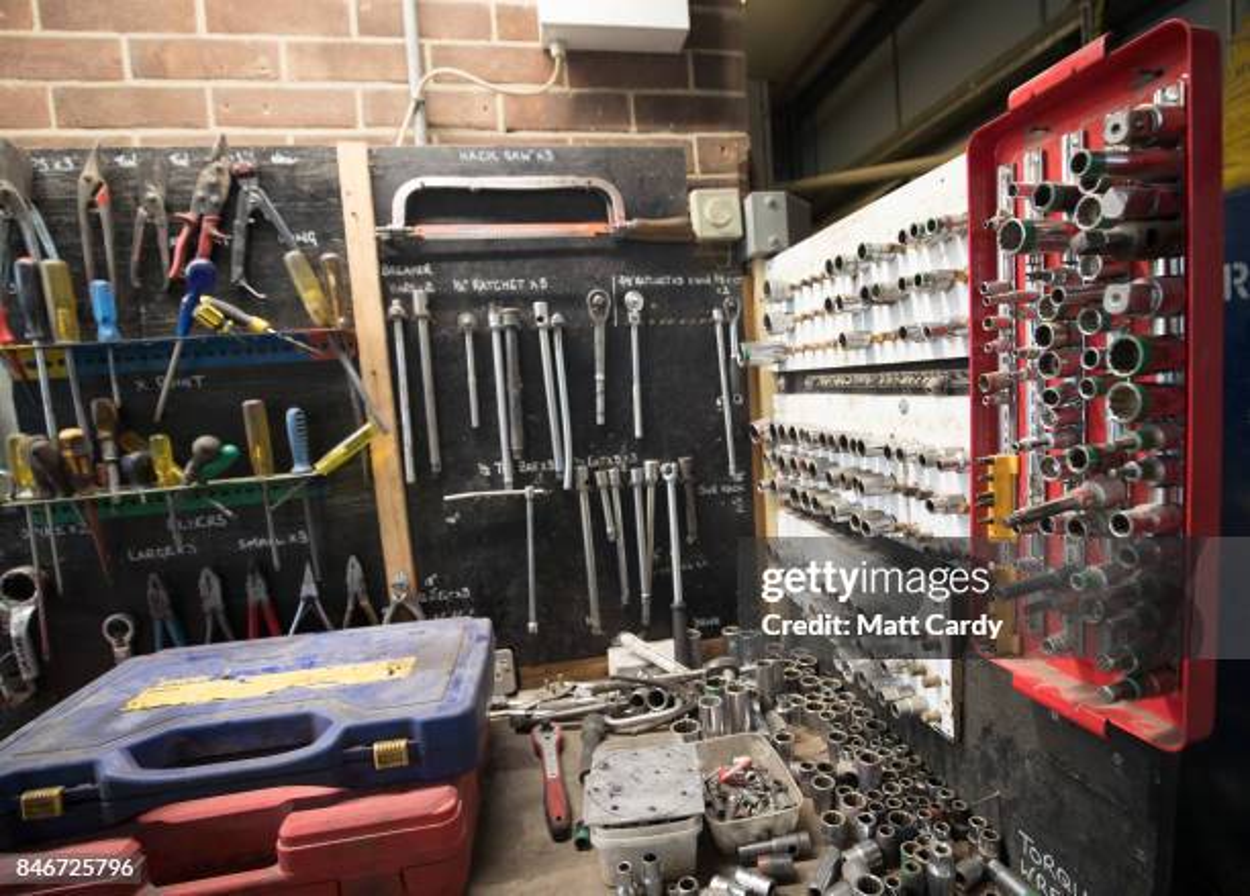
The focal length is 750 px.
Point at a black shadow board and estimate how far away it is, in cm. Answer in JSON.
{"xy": [670, 401], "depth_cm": 107.4}
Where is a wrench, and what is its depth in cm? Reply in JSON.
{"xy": [677, 570], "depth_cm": 106.8}
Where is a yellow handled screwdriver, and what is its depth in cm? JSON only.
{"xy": [262, 462], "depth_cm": 93.5}
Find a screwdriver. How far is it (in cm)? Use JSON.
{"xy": [66, 329], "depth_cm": 88.5}
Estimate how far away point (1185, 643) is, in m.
0.516
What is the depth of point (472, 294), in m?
1.011
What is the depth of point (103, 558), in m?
0.954
